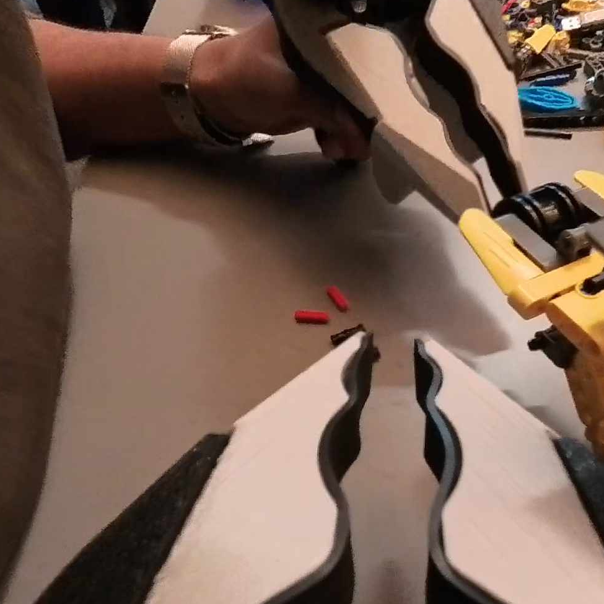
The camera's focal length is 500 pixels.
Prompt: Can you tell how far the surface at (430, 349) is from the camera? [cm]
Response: 12 centimeters.

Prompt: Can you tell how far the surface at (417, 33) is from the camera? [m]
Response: 0.24 meters.

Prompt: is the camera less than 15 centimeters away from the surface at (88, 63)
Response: No.

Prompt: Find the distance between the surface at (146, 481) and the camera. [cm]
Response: 20 centimeters.

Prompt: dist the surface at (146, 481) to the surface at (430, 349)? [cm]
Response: 14 centimeters.

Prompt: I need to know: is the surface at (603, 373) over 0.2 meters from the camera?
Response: No.

